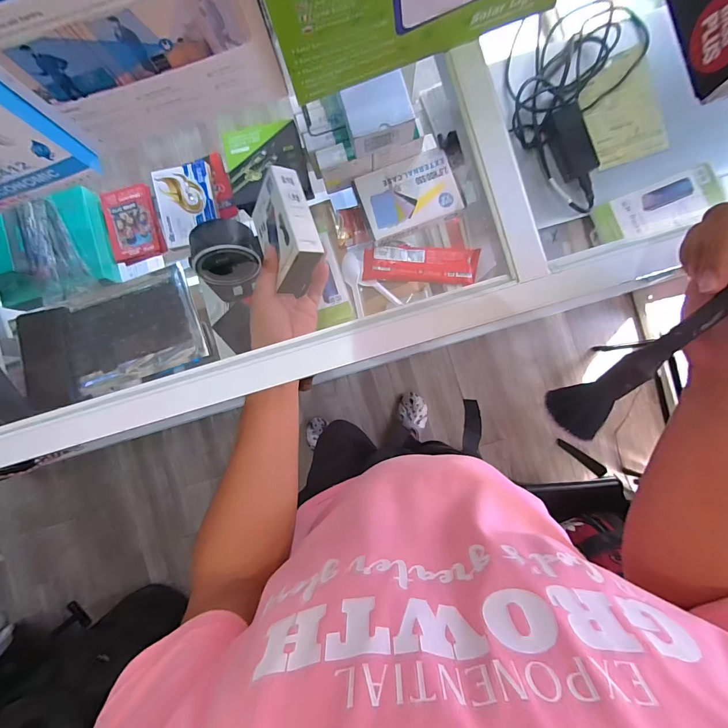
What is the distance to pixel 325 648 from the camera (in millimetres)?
187

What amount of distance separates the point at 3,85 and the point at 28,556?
185.6cm

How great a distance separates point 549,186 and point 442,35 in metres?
0.30

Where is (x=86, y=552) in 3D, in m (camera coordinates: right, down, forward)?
(-1.091, 0.741, 1.404)

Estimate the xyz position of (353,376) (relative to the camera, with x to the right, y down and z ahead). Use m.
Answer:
(-0.041, 0.050, 1.371)

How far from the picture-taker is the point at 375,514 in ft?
1.00

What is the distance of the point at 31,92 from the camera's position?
259mm

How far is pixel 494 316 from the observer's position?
324mm

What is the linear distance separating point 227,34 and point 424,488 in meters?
0.40

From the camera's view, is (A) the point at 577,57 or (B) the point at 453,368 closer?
(A) the point at 577,57

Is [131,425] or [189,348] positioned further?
[189,348]

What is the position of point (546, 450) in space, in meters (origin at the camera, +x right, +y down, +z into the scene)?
(0.710, 0.334, 1.388)

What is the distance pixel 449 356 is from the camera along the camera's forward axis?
4.444 feet

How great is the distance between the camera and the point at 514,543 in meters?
0.25

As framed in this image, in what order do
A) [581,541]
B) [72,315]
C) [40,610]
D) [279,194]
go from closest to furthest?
[279,194] → [72,315] → [581,541] → [40,610]

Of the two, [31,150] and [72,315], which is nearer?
[31,150]

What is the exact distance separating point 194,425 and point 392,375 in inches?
31.98

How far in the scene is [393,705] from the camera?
159 millimetres

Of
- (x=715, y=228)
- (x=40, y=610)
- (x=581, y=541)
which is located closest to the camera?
(x=715, y=228)

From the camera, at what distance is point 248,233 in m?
0.50

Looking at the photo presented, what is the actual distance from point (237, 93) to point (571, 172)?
45.1 centimetres

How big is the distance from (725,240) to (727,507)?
0.659 ft

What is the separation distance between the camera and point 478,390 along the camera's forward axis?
4.499 feet
